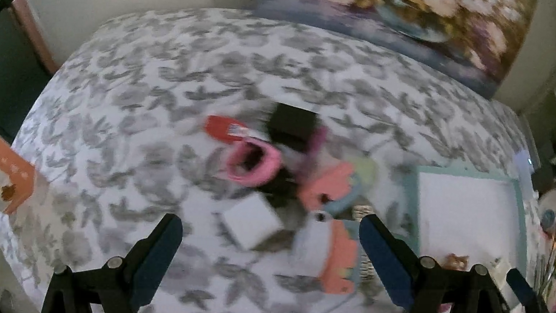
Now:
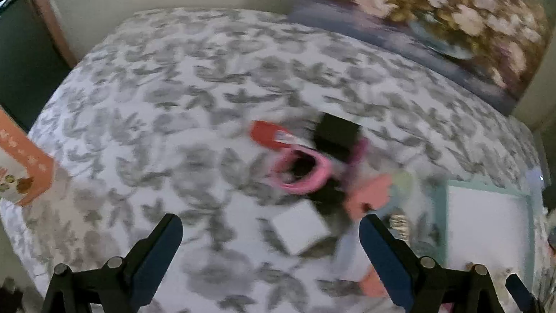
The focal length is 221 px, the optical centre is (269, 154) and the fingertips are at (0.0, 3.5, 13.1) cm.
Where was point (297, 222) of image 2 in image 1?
[249, 215]
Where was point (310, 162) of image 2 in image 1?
[260, 154]
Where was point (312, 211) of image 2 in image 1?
[263, 203]
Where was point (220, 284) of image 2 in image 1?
[180, 279]
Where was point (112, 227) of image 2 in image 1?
[84, 227]
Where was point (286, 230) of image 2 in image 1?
[238, 224]
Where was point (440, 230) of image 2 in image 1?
[413, 220]
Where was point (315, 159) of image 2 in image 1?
[263, 150]
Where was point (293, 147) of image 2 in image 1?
[245, 140]
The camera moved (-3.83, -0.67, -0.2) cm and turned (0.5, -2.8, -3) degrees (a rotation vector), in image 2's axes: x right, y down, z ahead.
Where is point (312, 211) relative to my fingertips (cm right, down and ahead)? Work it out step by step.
Same point in image 1: (263, 203)
Lens distortion: small
Corrected for the turn = (263, 203) rotated by (-0.5, 2.8, 3) degrees = (271, 205)
Parallax in x = 271 - 312 = -41 px
Pixels from centre = 271 - 269 = 2 px
Depth = (focal length * move right - pixels from centre * move ahead) / parallax = (221 * (-3.83) - 2 * (-0.2)) / (-41) = (-846.43 - (-0.4)) / (-41) = -846.03 / (-41) = 20.6 cm
Right of the camera ≈ 4.2 cm
Down from the camera ≈ 5.5 cm
From the fingertips = (right, down, depth) - fingertips = (4.2, 5.5, 20.6) - (0.0, 3.5, 13.1) = (4.2, 2.0, 7.5) cm
Between the fingers? no
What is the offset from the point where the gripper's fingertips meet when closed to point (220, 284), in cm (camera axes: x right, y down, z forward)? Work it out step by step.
Same point in image 1: (180, 279)
Lens distortion: too large to triangulate
Depth ≈ 18.9 cm
Right of the camera ≈ -4.8 cm
Down from the camera ≈ 12.9 cm
From the fingertips = (right, down, depth) - fingertips = (-4.8, 12.9, 18.9) - (0.0, 3.5, 13.1) = (-4.8, 9.4, 5.8) cm
Between the fingers? no
